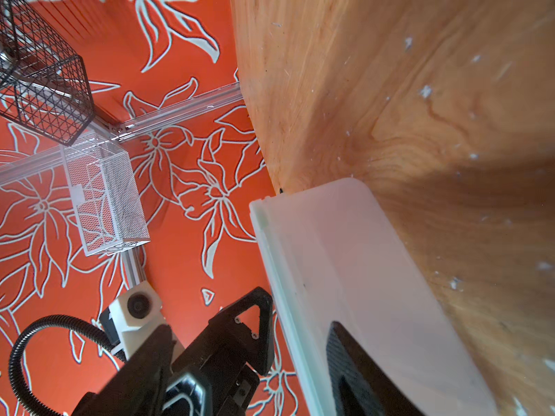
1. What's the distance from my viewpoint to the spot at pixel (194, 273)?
Somewhere near 617mm.
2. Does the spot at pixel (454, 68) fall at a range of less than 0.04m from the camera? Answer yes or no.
no
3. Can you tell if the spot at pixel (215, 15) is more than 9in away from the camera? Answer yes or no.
yes
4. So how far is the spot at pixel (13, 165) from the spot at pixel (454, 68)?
It's about 939mm.
